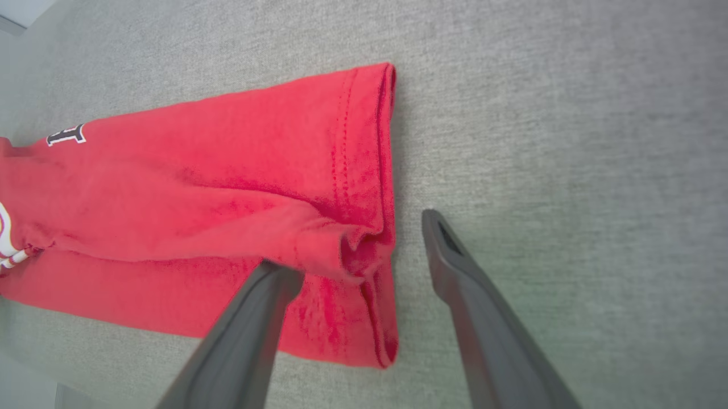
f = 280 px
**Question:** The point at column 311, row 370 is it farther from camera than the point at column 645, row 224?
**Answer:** yes

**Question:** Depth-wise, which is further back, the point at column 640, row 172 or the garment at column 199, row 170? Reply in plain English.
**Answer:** The garment at column 199, row 170 is the farther one.

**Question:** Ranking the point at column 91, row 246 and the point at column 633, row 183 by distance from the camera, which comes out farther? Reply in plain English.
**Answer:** I think the point at column 91, row 246.

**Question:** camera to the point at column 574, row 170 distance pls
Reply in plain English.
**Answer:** I'd estimate 10.0 cm.

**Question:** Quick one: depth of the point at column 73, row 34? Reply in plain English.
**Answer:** Approximately 27.6 cm.

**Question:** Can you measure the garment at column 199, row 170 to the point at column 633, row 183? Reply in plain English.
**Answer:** Estimated: 18.9 cm.

